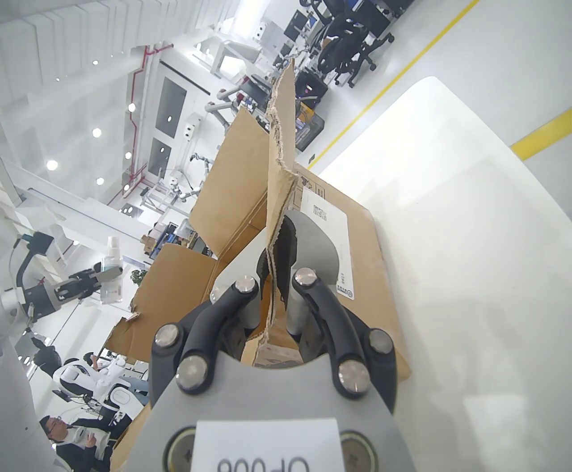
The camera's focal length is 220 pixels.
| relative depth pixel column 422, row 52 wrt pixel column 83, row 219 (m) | -2.99 |
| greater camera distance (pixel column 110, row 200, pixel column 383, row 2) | pixel column 110, row 200 |
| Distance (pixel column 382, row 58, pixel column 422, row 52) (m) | 0.68 |
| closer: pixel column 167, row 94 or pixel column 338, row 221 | pixel column 338, row 221 |
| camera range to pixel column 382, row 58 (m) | 2.02 |
